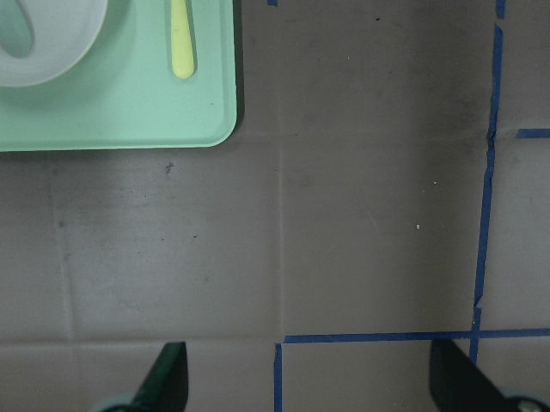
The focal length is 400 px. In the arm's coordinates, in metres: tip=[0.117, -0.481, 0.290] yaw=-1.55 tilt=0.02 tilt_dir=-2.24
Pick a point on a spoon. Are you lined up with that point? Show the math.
Spoon: at (15, 32)
Going straight down, the gripper lands at: (284, 228)
Error right in the picture ≈ -0.272 m
Error up in the picture ≈ 0.212 m
Picture right, in the arm's axes = (cos(yaw), sin(yaw)) = (cos(-1.55), sin(-1.55)) = (0.021, -1.000)
Picture up, in the arm's axes = (-sin(yaw), cos(yaw)) = (1.000, 0.021)
Move = error right * picture right + error up * picture up = -0.272 * (0.021, -1.000) + 0.212 * (1.000, 0.021) = (0.206, 0.276) m
New position = tip + move = (0.117, -0.481) + (0.206, 0.276) = (0.323, -0.205) m
Length of the move = sqrt(0.206^2 + 0.276^2) = 0.344 m
Lined up (within 0.02 m)? 0.344 >= 0.02, so no
